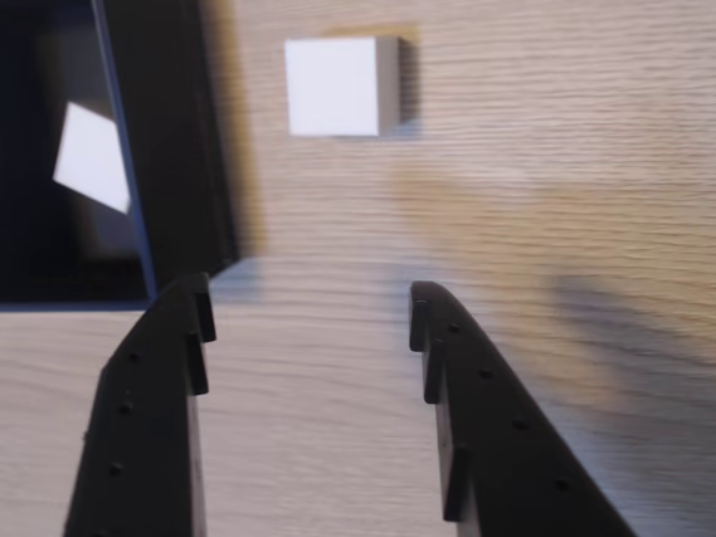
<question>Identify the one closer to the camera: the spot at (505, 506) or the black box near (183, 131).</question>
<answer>That's the spot at (505, 506).</answer>
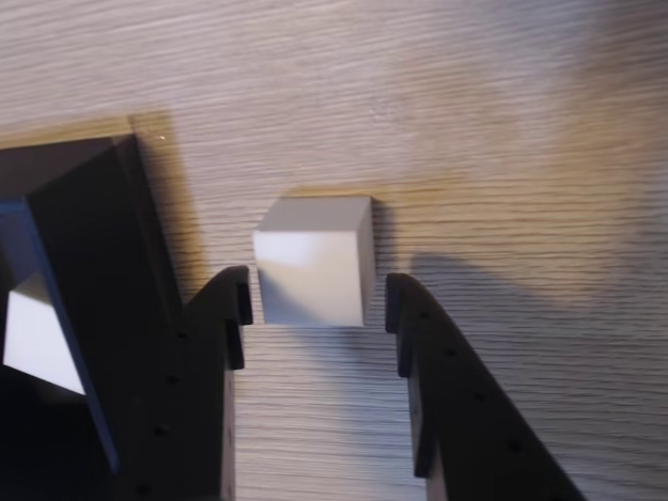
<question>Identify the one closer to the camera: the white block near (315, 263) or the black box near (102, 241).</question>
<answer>That's the white block.</answer>
